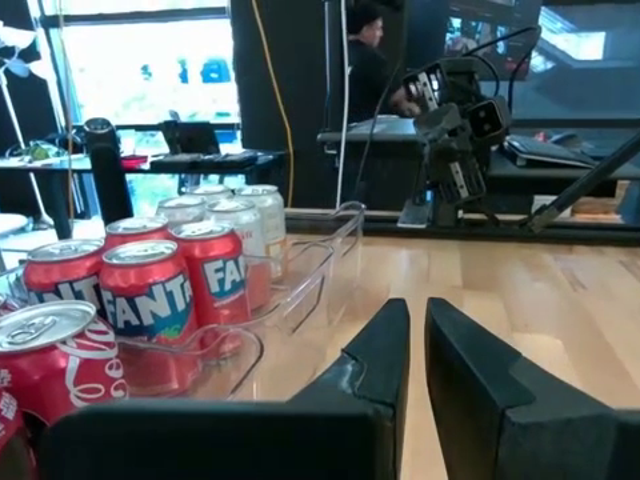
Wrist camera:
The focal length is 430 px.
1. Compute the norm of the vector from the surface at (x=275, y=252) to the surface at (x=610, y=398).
0.4m
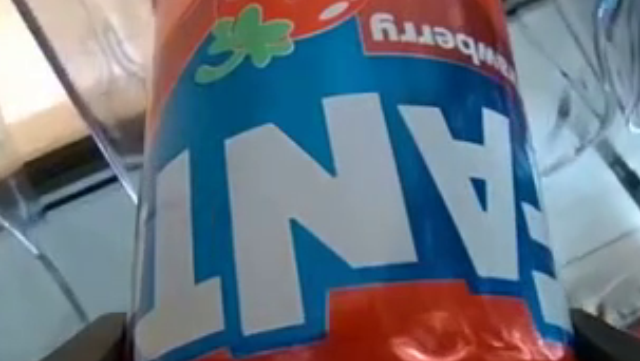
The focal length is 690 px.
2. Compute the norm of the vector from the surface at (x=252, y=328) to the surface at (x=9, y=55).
0.2m
